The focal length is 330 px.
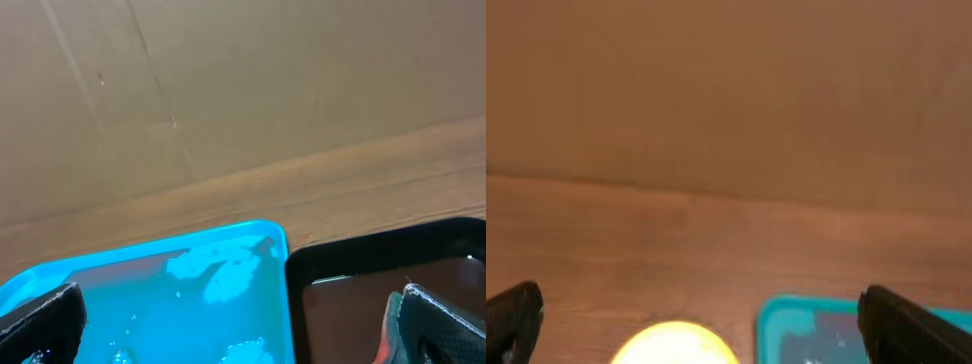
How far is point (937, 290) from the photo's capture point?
0.58 metres

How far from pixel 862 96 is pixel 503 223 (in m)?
0.66

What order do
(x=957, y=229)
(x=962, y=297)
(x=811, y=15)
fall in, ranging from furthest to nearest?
(x=957, y=229)
(x=962, y=297)
(x=811, y=15)

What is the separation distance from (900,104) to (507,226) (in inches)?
27.77

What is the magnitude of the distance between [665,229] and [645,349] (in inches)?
8.44

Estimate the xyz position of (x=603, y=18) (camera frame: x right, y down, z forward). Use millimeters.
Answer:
(-174, -227, 441)

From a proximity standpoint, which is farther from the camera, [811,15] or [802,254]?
[802,254]

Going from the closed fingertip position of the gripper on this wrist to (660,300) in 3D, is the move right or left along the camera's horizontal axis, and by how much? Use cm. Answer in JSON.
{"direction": "left", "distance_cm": 10.1}

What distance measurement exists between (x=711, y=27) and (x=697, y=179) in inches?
11.76

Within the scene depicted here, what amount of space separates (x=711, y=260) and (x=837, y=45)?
38.7cm

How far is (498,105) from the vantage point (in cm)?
55.3

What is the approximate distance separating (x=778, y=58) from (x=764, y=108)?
8.6 cm

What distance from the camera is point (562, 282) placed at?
0.52m

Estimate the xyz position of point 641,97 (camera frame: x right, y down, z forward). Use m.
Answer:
(-0.144, -0.139, 0.530)

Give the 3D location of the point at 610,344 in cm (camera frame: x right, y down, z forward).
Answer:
(-17.2, 23.7, 46.3)

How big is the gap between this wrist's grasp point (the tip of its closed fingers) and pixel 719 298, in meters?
0.46

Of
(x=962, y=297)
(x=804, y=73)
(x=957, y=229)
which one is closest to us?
(x=804, y=73)

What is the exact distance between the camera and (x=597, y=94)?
20.84 inches

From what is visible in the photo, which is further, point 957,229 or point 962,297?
point 957,229

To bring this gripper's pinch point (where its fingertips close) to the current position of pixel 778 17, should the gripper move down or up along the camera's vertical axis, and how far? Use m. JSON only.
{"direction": "up", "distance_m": 0.250}

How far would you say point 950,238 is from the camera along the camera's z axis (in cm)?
65.6

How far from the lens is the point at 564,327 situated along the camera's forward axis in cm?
47.0

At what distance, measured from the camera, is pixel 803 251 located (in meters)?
0.60

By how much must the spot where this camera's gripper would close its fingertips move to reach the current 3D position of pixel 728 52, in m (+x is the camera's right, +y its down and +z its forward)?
(0.007, -0.219, 0.378)

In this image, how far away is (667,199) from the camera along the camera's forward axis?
65.4 cm

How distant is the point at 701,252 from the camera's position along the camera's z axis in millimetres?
583

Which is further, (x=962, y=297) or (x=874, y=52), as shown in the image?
(x=962, y=297)
